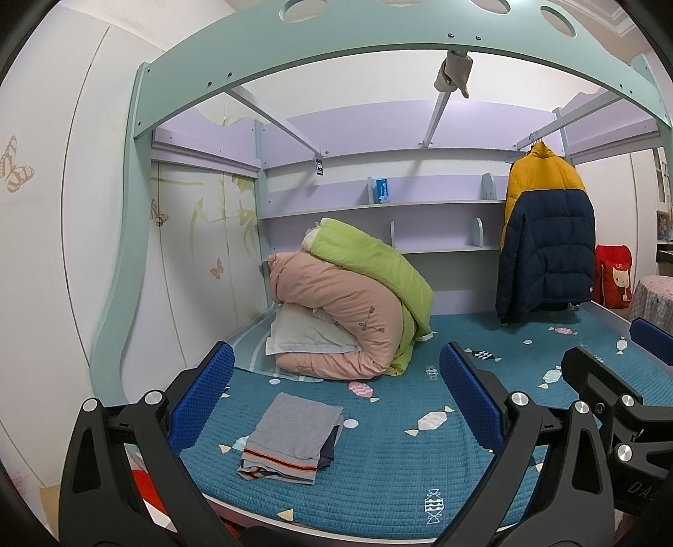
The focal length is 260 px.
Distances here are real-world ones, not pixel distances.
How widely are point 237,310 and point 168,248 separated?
0.516 meters

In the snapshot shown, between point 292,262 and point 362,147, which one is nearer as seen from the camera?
point 292,262

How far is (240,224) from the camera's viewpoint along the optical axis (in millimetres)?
1270

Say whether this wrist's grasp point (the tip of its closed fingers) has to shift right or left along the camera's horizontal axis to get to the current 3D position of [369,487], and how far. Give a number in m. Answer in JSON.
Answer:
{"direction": "right", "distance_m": 0.074}

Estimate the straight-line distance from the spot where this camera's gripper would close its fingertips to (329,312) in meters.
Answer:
0.801

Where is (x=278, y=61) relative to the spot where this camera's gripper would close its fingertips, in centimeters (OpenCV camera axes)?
(-12.8, -49.9, 29.0)

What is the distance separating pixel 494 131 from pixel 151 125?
1587 millimetres

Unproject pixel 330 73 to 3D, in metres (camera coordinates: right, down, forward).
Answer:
(-0.037, -1.209, 1.246)

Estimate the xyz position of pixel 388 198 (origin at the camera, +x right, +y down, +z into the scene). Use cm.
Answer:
(27.8, -38.9, 133.0)

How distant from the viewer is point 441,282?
136.6 centimetres

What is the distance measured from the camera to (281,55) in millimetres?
415

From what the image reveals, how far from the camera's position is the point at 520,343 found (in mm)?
924

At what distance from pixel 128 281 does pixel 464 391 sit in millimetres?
841

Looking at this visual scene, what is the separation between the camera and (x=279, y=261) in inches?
39.49

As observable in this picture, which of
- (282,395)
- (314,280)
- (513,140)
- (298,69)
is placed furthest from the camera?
(298,69)

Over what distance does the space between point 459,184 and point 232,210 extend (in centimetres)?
120.2

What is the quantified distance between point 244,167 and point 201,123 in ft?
1.331

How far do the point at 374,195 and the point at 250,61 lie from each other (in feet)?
3.111

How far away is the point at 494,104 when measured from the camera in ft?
3.477

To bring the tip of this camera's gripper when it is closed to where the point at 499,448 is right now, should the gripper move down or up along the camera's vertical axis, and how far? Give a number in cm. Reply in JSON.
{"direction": "down", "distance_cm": 2.2}

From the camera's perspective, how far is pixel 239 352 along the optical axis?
39.37 inches

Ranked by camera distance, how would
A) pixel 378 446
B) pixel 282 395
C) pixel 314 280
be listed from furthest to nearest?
pixel 314 280 → pixel 282 395 → pixel 378 446

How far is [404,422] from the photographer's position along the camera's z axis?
63.9 centimetres

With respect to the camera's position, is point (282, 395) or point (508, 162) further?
point (508, 162)

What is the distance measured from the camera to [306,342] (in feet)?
2.996

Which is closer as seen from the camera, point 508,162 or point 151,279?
point 151,279

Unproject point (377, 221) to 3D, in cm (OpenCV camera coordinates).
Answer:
(21.3, -26.0, 133.4)
